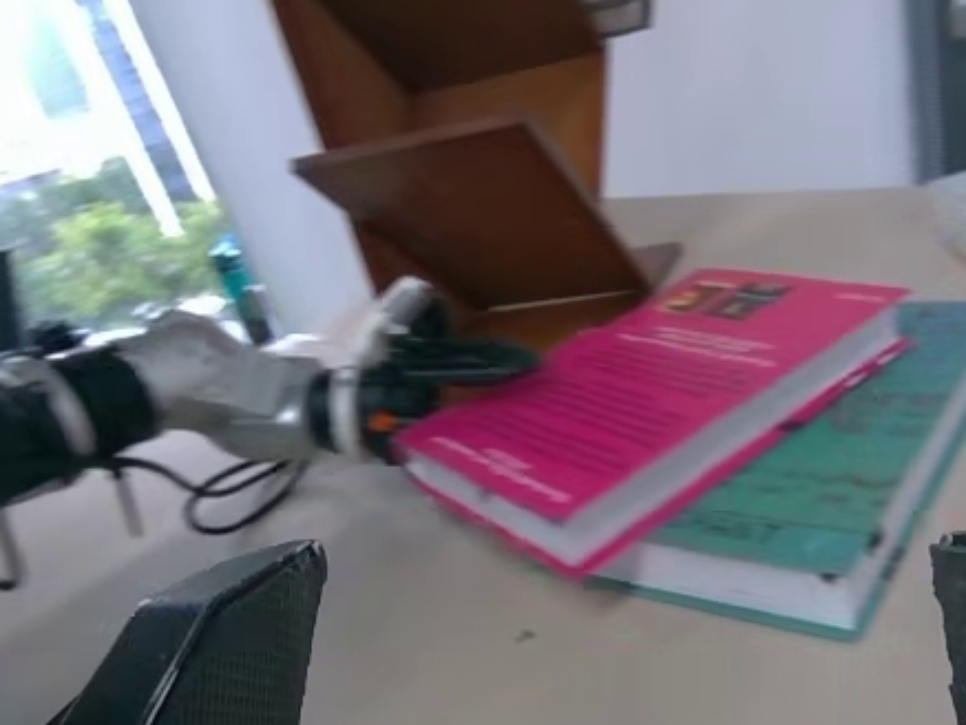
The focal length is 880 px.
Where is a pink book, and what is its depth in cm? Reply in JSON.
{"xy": [655, 403], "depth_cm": 40.9}
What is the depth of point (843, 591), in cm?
32.6
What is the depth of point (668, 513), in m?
0.378
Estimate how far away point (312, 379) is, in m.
0.479
